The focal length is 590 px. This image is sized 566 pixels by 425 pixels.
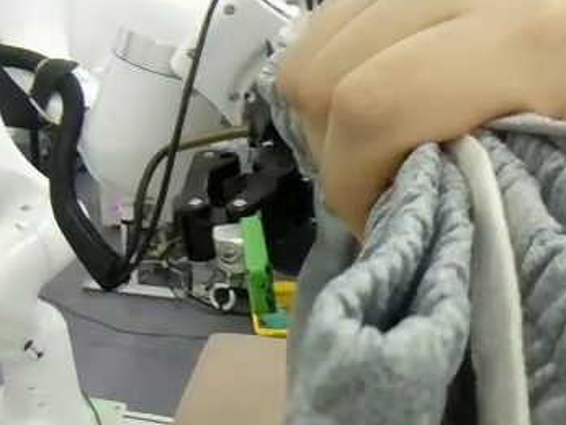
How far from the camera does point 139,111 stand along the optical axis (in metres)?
0.39

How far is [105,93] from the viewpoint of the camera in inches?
16.31

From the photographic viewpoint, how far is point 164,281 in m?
2.67

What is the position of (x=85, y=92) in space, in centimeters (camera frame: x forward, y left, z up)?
(46.0, 16.0, 10.0)

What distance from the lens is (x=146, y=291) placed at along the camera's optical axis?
103.25 inches

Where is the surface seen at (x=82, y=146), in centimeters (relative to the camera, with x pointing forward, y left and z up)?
(43.3, 15.2, 5.3)

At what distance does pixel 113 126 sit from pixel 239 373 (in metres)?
0.51

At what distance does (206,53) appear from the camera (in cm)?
32.7

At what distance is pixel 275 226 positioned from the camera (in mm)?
245

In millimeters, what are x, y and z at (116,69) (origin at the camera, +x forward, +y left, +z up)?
(404, 118, 103)

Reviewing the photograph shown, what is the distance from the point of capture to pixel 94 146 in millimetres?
422

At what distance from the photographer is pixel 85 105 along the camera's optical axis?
0.45 m

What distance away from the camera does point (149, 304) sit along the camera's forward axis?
2566 millimetres
